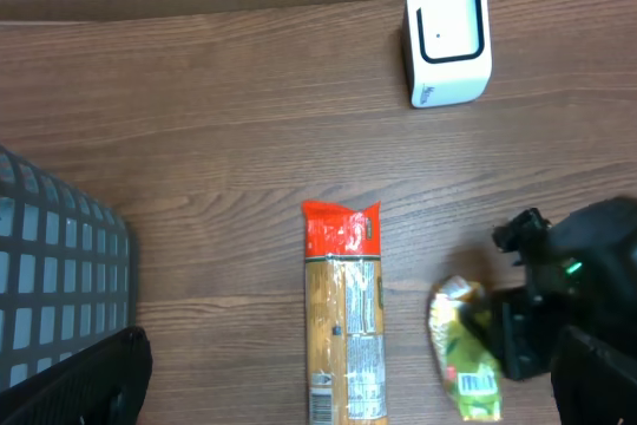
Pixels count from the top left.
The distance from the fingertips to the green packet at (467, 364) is 34.9 cm.
